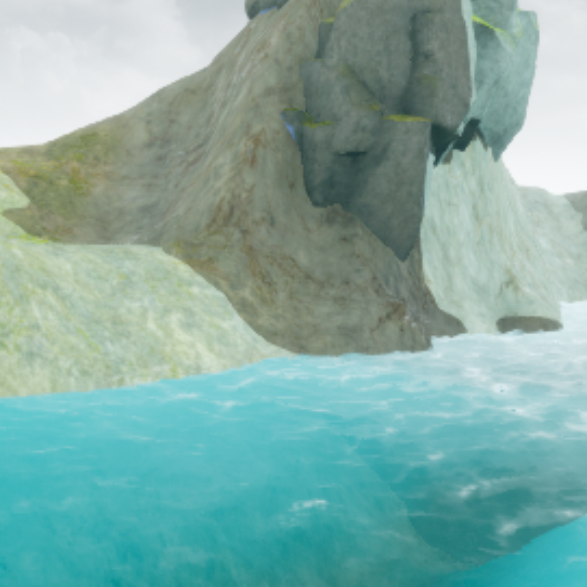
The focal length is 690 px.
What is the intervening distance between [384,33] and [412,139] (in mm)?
3914

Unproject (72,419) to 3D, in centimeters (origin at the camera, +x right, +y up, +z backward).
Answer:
(-563, -315, -1683)

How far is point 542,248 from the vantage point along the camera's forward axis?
171ft

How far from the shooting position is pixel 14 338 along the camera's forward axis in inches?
698

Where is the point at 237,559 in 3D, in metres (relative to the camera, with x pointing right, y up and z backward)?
(-1.36, -6.58, -16.28)

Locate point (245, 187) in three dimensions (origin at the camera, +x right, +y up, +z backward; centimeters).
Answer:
(-207, 394, -2908)

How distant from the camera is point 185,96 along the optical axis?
125ft

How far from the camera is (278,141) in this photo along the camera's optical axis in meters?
30.5

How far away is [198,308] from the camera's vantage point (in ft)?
77.3

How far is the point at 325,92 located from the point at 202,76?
35.7 ft

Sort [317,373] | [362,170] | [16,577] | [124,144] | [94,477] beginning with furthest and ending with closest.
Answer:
1. [124,144]
2. [362,170]
3. [317,373]
4. [94,477]
5. [16,577]

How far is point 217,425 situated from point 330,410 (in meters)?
5.46

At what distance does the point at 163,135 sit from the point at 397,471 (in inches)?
847

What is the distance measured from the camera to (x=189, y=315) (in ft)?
75.2

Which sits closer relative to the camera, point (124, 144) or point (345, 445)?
point (345, 445)

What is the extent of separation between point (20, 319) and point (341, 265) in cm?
1384

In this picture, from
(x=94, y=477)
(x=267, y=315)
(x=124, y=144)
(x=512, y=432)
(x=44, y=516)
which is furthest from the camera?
(x=124, y=144)

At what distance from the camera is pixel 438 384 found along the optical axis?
2706 cm

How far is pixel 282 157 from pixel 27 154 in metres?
13.4

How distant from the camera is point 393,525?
812 inches

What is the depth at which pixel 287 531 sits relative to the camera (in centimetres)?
1763

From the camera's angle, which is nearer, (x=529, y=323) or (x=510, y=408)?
(x=510, y=408)

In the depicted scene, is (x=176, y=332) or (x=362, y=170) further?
(x=362, y=170)
